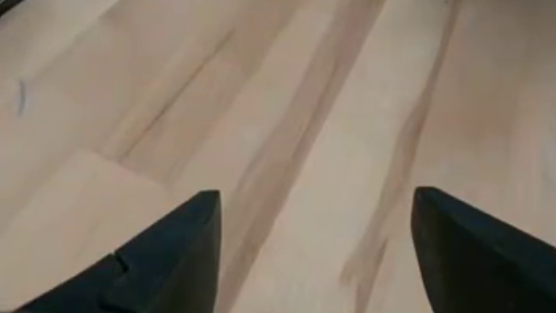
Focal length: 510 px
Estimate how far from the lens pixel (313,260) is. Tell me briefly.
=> In this image, the depth of pixel (313,260) is roughly 21.3 cm.
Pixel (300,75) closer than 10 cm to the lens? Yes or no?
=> No
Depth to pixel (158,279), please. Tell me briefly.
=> Relative to the camera, pixel (158,279) sits at a depth of 6.7 cm.
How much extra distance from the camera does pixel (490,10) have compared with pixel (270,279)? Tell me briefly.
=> In this image, pixel (490,10) is behind pixel (270,279) by roughly 14.2 cm.
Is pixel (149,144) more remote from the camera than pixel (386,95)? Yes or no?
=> No
